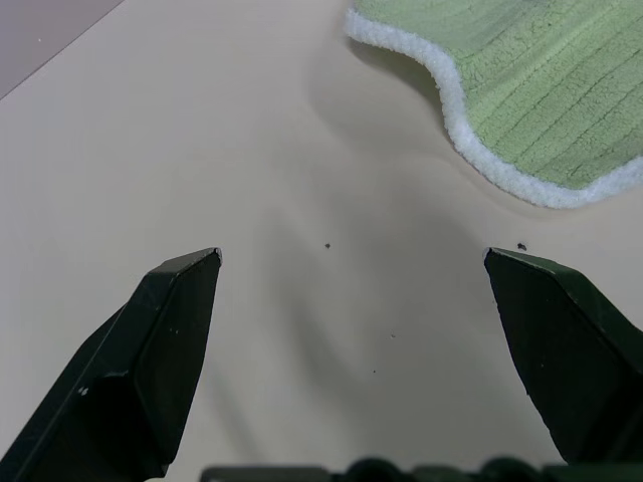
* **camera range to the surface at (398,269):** 7 in
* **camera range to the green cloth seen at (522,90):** 7 in
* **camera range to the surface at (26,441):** 2 in
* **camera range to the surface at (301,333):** 7 in
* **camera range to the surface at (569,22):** 7 in
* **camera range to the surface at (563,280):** 3 in
